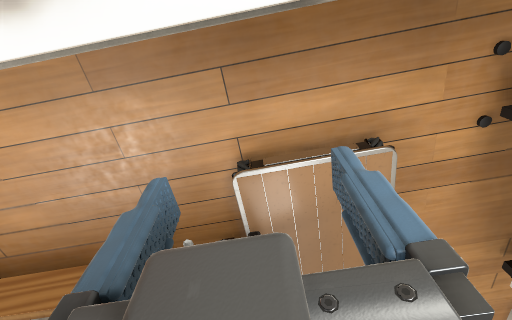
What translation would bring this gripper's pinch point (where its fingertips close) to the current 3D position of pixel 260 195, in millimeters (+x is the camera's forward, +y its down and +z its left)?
(799, 115, -19)

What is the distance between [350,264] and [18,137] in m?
1.399

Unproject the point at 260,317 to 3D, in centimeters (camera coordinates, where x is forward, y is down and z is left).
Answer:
(4.0, 2.4, -0.1)

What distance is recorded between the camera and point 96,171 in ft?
3.438

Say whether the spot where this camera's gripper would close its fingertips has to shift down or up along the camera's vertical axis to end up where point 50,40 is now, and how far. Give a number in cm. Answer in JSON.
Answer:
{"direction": "up", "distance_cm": 9.4}

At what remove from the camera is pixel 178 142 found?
1000 millimetres

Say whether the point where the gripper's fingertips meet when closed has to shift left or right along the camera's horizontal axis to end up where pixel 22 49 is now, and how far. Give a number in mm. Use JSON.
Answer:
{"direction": "left", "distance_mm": 157}

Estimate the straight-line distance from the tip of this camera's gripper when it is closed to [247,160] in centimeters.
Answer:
86.0

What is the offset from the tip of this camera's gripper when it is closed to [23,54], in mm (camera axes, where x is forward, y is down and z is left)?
(25, -86, 158)

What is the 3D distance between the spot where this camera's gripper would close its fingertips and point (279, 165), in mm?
752

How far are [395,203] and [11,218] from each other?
60.75 inches

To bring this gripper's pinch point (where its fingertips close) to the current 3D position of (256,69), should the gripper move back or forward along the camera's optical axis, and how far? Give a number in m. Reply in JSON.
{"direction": "forward", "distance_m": 0.726}

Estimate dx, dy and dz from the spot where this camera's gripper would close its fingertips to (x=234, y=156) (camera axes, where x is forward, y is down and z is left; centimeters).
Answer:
(87.8, -2.7, 8.2)

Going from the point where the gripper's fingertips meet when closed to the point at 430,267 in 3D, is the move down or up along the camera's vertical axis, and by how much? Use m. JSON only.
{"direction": "down", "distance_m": 0.017}

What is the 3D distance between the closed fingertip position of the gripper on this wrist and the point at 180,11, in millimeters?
121

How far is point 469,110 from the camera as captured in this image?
38.44 inches

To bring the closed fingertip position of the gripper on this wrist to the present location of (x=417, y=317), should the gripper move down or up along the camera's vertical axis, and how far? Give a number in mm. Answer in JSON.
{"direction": "down", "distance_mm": 20}

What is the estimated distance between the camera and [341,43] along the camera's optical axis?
2.800ft

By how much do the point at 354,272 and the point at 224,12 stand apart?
17.2 cm

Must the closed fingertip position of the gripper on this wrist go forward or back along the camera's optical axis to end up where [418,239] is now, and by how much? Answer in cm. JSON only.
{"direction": "back", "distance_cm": 7.4}
